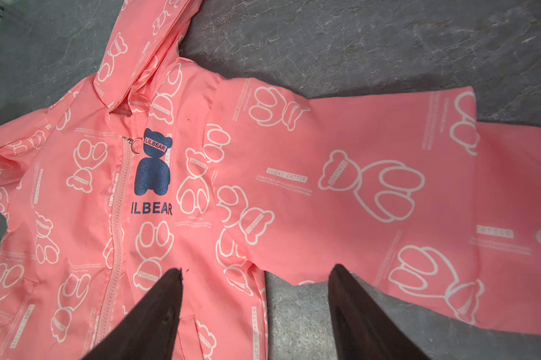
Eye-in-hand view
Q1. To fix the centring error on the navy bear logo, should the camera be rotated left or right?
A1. Left.

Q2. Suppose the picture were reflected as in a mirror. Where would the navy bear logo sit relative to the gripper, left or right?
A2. Right.

